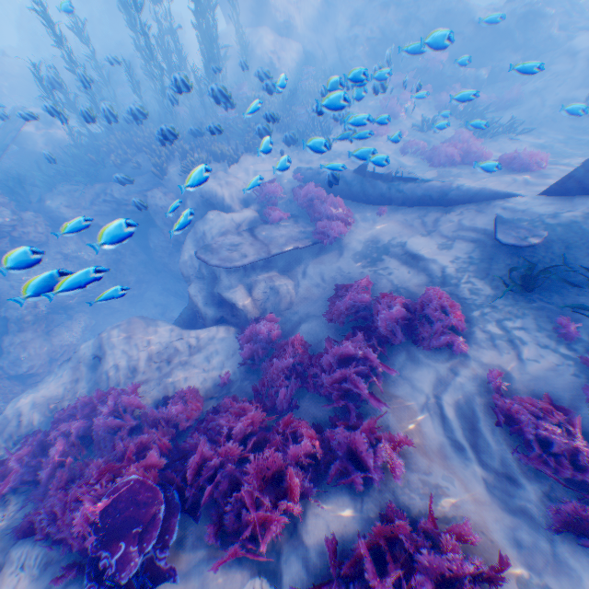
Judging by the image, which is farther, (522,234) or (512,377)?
(522,234)

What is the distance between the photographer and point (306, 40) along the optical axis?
1923 cm

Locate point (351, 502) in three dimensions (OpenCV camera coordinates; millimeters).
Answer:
(832, 3050, 4328)

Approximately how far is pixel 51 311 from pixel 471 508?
16062mm

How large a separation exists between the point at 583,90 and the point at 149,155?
64.9 ft

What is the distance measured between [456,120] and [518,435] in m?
15.7

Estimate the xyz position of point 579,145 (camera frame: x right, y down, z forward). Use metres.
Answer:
(11.79, -6.15, 12.19)

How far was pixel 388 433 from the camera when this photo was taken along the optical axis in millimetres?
4742

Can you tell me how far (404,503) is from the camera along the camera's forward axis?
4172 mm

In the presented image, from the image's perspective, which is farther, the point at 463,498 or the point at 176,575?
the point at 463,498

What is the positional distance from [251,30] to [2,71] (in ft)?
57.3

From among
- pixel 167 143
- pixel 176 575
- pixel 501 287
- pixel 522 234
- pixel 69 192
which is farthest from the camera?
pixel 69 192

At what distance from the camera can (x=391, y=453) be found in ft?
14.4

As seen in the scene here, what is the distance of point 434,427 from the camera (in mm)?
4801

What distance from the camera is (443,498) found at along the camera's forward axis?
412 cm

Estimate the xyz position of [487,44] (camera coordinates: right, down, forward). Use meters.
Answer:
(10.63, -13.77, 16.23)

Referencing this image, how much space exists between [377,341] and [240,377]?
344 centimetres

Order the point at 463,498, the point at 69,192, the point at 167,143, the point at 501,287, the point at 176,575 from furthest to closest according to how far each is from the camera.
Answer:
the point at 69,192
the point at 167,143
the point at 501,287
the point at 463,498
the point at 176,575

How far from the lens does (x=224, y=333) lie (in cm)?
852

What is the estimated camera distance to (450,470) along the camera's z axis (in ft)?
14.3

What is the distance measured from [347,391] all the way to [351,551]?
2235mm

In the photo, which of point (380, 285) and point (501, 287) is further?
point (380, 285)

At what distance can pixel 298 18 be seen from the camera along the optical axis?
63.1ft
